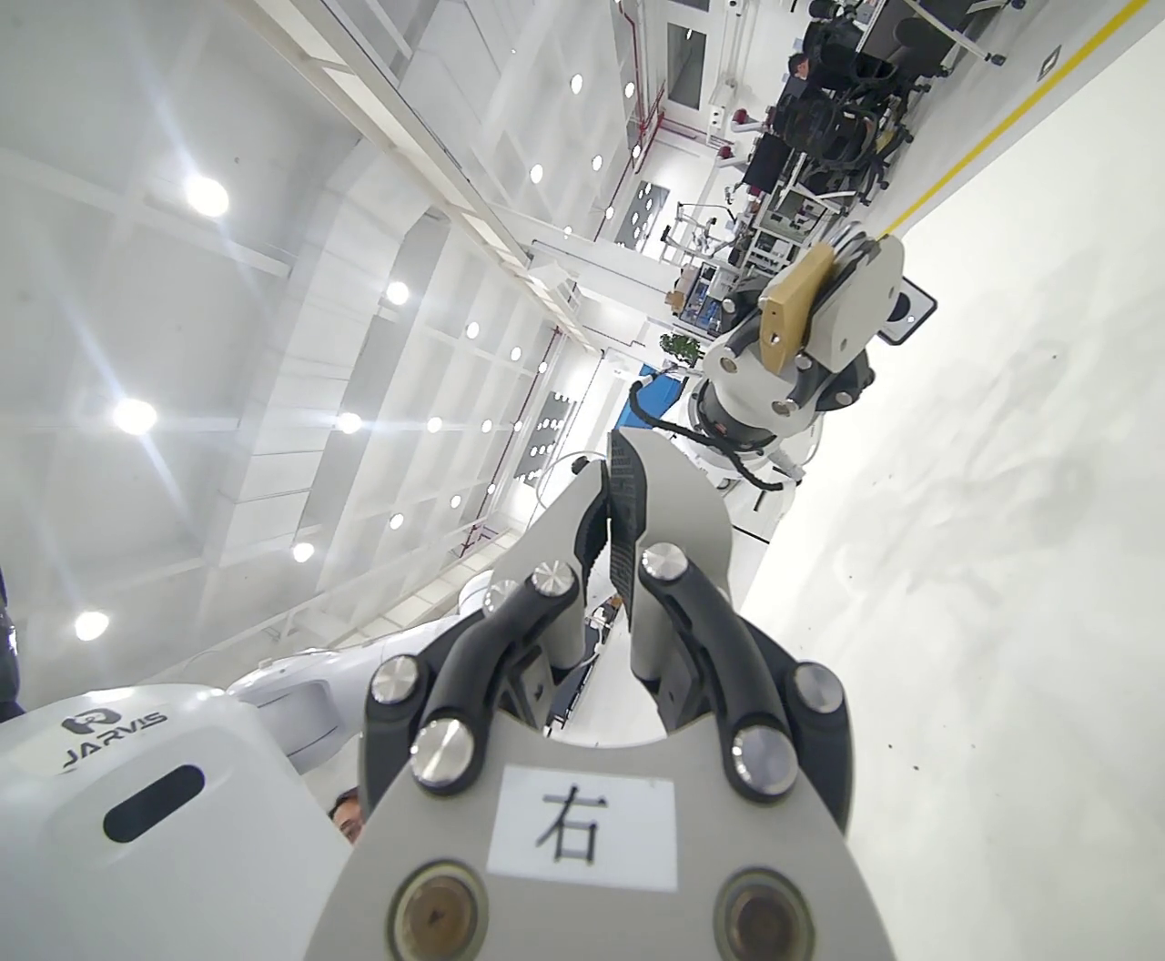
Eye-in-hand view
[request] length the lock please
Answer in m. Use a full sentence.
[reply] At its longest, the lock measures roughly 0.047 m.
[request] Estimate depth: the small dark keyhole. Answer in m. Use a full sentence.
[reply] The camera is separated from the small dark keyhole by 0.180 m.
